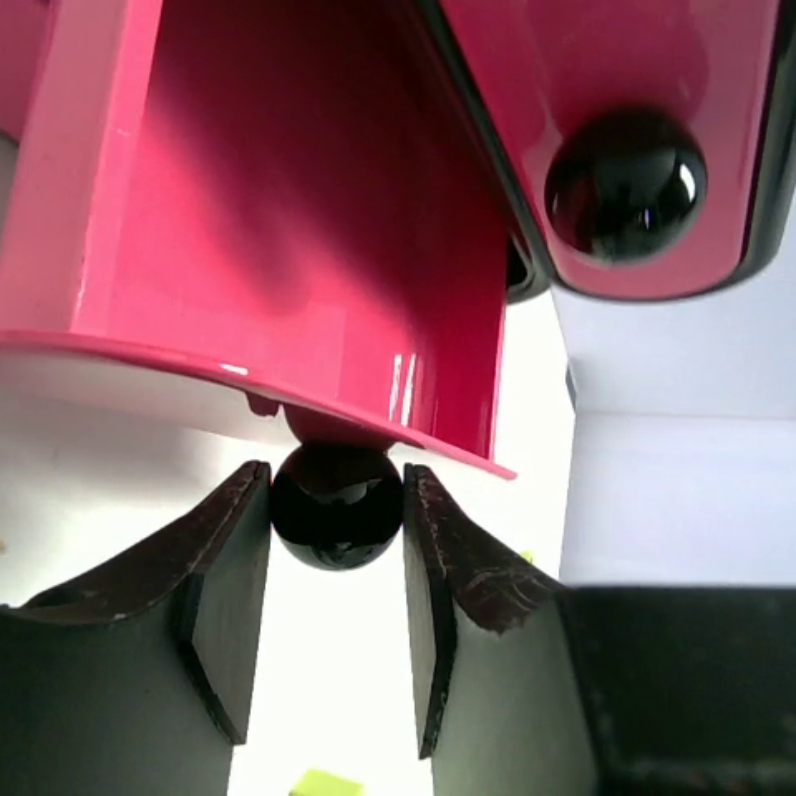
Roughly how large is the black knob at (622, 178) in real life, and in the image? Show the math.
Actual size: about 2.9 cm
Edge pixels: (602, 119), (648, 256)
Size in pixels = sqrt((648 - 602)^2 + (256 - 119)^2) = 145 px
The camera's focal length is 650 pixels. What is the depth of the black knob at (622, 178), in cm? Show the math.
Distance = focal length * actual size / size in pixels = 650 * 2.9 / 145 = 13.0 cm
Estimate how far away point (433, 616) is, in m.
0.09
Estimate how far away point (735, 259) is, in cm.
17.6
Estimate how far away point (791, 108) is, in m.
0.12
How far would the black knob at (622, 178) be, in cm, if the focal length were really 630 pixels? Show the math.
Distance = focal length * actual size / size in pixels = 630 * 2.9 / 145 = 12.6 cm
